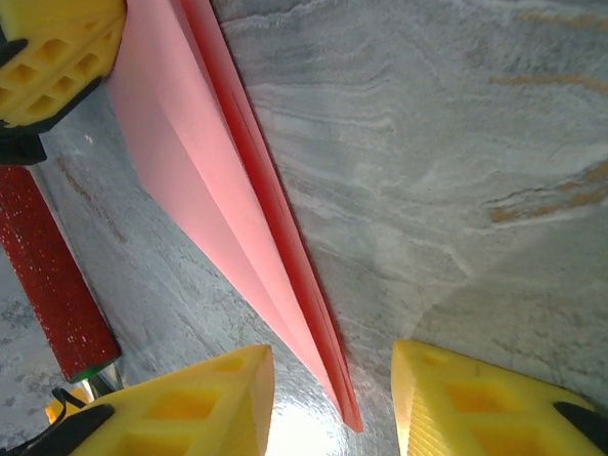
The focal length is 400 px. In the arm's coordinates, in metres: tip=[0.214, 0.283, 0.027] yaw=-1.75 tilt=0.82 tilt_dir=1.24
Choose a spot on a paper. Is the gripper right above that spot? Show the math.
Paper: pixel (197, 146)
Going straight down, the gripper lands at: (367, 339)
Gap right in the image ≈ -0.071 m
Gap up in the image ≈ 0.042 m
Image right, in the arm's axes = (cos(yaw), sin(yaw)) = (cos(-1.75), sin(-1.75)) = (-0.178, -0.984)
Image up, in the arm's axes = (-sin(yaw), cos(yaw)) = (0.984, -0.178)
Move = gap right × image right + gap up × image up = -0.071 × (-0.178, -0.984) + 0.042 × (0.984, -0.178) = (0.054, 0.062) m
Target = tip + move = (0.214, 0.283) + (0.054, 0.062) = (0.268, 0.345) m
Length of the move = √(0.054² + 0.062²) = 0.082 m
Lined up (within 0.02 m)? 0.082 ≥ 0.02, so no
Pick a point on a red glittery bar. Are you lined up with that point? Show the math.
Red glittery bar: pixel (74, 325)
Going straight down, the gripper lands at: (367, 339)
Gap right in the image ≈ -0.270 m
Gap up in the image ≈ -0.113 m, ignoring height (the point only appears above the landing spot because of the viewpoint)
Image right, in the arm's axes = (cos(yaw), sin(yaw)) = (cos(-1.75), sin(-1.75)) = (-0.178, -0.984)
Image up, in the arm's axes = (-sin(yaw), cos(yaw)) = (0.984, -0.178)
Move = gap right × image right + gap up × image up = -0.270 × (-0.178, -0.984) + (-0.113) × (0.984, -0.178) = (-0.063, 0.286) m
Target = tip + move = (0.214, 0.283) + (-0.063, 0.286) = (0.151, 0.569) m
Length of the move = √((-0.063)² + 0.286²) = 0.293 m
Lined up (within 0.02 m)? 0.293 ≥ 0.02, so no
